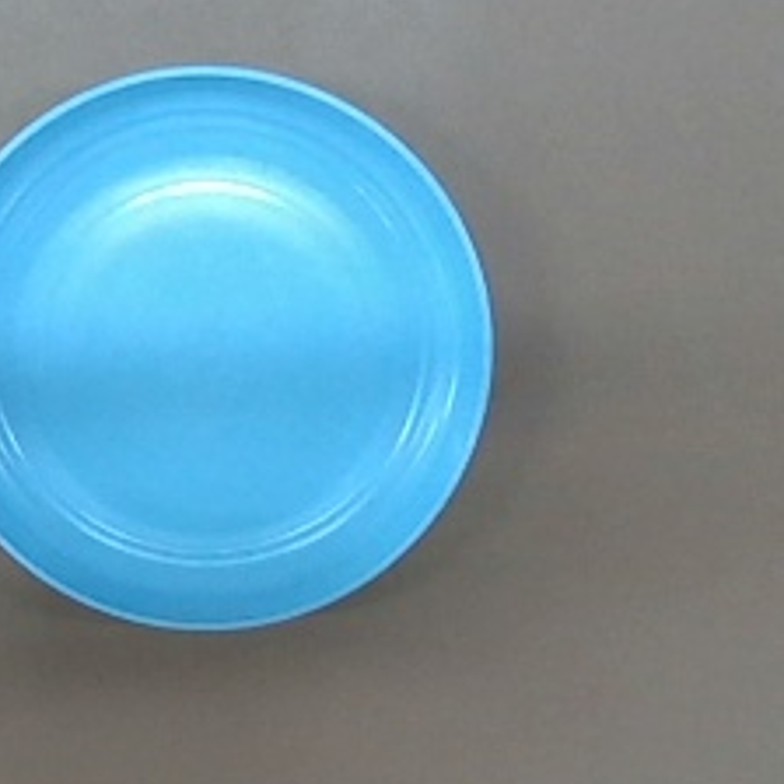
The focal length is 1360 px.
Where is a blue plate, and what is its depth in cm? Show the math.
Position in the image: (211, 334)
Edge pixels: (7, 150), (405, 548)
Size in pixels = sqrt((405 - 7)**2 + (548 - 150)**2) = 563 px
Actual size ~ 19.6 cm
Distance from the camera = focal length * actual size / size in pixels = 1360 * 19.6 / 563 = 47.3 cm
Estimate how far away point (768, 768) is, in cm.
53.7
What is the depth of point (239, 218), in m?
0.472
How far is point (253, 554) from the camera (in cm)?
49.5
